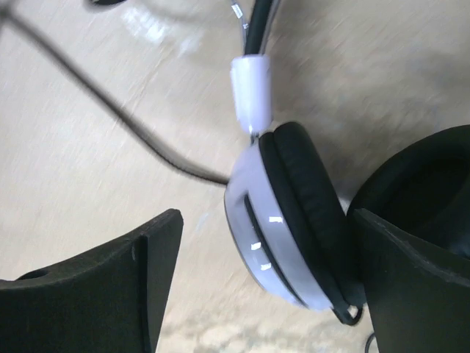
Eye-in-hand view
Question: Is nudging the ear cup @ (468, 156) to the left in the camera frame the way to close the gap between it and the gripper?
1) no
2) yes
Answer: 2) yes

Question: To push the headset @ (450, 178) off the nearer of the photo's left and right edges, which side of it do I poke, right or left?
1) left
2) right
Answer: 1) left

